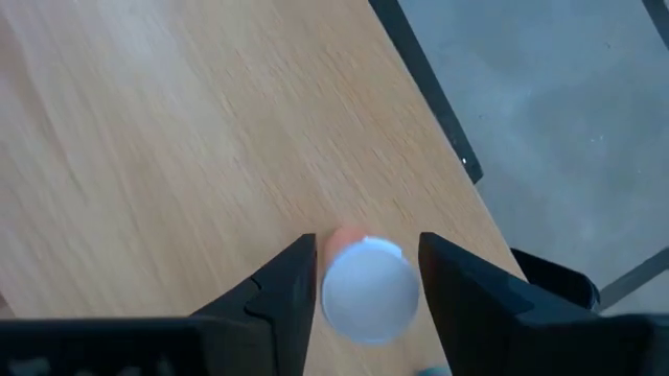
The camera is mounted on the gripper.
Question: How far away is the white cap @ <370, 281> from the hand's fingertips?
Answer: 20 millimetres

